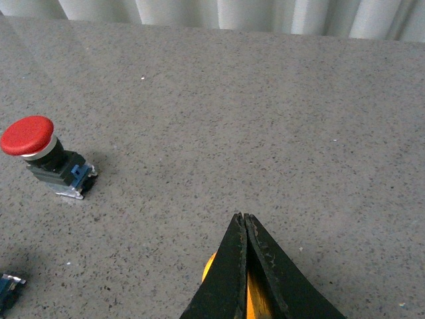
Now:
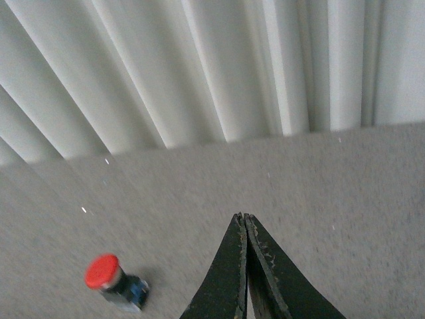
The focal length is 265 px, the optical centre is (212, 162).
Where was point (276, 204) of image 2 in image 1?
[271, 105]
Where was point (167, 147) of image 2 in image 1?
[144, 23]
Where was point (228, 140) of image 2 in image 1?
[221, 27]
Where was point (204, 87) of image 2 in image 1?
out of view
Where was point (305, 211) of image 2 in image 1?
[305, 118]
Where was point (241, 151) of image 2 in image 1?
[236, 42]
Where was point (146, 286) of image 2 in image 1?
[92, 170]
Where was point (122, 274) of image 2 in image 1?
[58, 148]
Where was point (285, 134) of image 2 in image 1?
[293, 33]
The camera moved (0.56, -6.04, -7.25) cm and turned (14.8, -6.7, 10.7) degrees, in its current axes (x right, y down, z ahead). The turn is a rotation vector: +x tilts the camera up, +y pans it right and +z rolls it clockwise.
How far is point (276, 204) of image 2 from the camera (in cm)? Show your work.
Same point in image 1: (271, 105)
Lens distortion: small
With the camera's turn undone = (271, 105) rotated by (-14.8, 6.7, -10.7) degrees = (297, 160)
Shift in y = 160 - 204 = -44 px
Pixels from centre = 160 - 162 = -2 px
Depth = (focal length × move down - pixels from centre × move ahead) / shift = (265 × (-6.04) - (-2) × (-7.25)) / (-44) = (-1600.6 - 14.5) / (-44) = -1615.1 / (-44) = 36.7 cm
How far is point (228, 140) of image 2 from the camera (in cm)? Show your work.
Same point in image 1: (221, 27)
Lens distortion: small
With the camera's turn undone = (221, 27) rotated by (-14.8, 6.7, -10.7) degrees = (233, 102)
Shift in y = 102 - 140 = -38 px
Pixels from centre = 102 - 162 = -60 px
Depth = (focal length × move down - pixels from centre × move ahead) / shift = (265 × (-6.04) - (-60) × (-7.25)) / (-38) = (-1600.6 - 435) / (-38) = -2035.6 / (-38) = 53.6 cm
